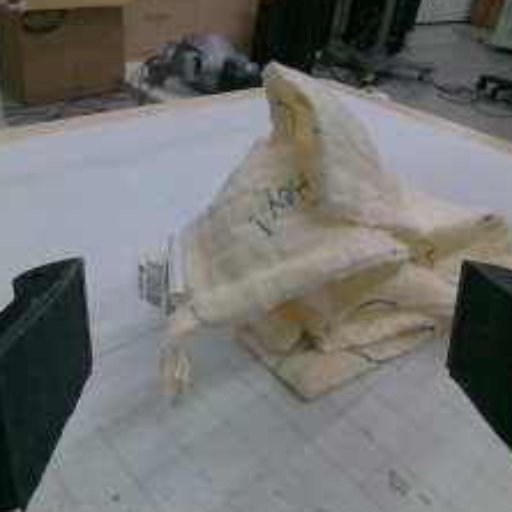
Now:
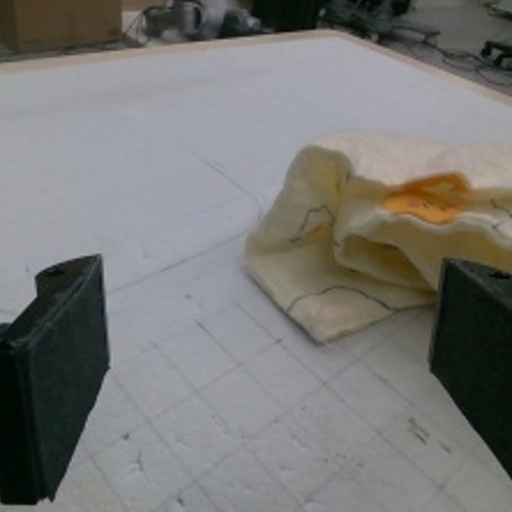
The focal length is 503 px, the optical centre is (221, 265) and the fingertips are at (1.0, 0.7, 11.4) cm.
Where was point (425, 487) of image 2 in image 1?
out of view
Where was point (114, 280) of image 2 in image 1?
[106, 341]
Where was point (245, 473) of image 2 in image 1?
out of view
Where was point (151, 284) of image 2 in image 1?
[142, 344]
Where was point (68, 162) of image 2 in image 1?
[65, 227]
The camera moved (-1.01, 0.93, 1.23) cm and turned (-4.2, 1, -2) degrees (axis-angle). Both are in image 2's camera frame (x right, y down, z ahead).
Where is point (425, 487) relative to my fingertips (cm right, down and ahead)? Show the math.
Same point in image 1: out of view, so can't triangulate
Depth by eye: about 15.3 cm
Right of the camera = (x - centre x) * depth / focal length = (425 - 221) * 15.3 / 503 = 6.2 cm
Down from the camera = (y - centre y) * depth / focal length = (487 - 265) * 15.3 / 503 = 6.8 cm
Offset = (right, down, depth) - fingertips = (6.2, 6.8, 15.3) - (1.0, 0.7, 11.4) = (5.2, 6.1, 3.9) cm
Between the fingers? no
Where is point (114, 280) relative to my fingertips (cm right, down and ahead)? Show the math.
Same point in image 1: (106, 341)
Lens distortion: small
Without the rotation = (106, 341) rotated by (4.2, -1, 2) degrees = (96, 300)
Shift in y = 300 - 280 = 20 px
Pixels from centre = 300 - 265 = 35 px
Depth = (focal length * move down - pixels from centre * move ahead) / shift = (503 * 0.93 - 35 * 1.23) / 20 = (467.79 - 43.05) / 20 = 424.74 / 20 = 21.2 cm
Right of the camera = (x - centre x) * depth / focal length = (114 - 221) * 21.2 / 503 = -4.5 cm
Down from the camera = (y - centre y) * depth / focal length = (280 - 265) * 21.2 / 503 = 0.6 cm
Offset = (right, down, depth) - fingertips = (-4.5, 0.6, 21.2) - (1.0, 0.7, 11.4) = (-5.5, -0.1, 9.8) cm
Between the fingers? no
